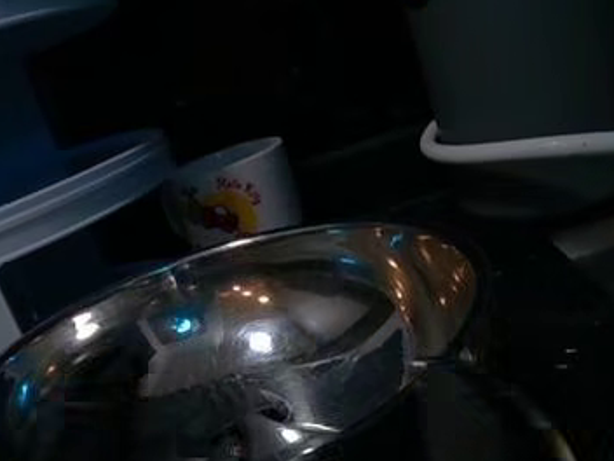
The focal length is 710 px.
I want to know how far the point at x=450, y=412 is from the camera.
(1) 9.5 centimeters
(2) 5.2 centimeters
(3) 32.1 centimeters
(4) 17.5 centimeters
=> (1) 9.5 centimeters
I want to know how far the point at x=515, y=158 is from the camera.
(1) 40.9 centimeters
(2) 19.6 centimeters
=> (1) 40.9 centimeters
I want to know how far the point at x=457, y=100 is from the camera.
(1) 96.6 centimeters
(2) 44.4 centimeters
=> (2) 44.4 centimeters
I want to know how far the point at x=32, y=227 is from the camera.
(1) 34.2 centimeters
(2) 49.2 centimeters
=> (1) 34.2 centimeters
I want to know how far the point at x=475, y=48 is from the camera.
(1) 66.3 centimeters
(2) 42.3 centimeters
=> (2) 42.3 centimeters
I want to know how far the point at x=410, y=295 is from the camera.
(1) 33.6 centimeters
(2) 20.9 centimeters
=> (2) 20.9 centimeters
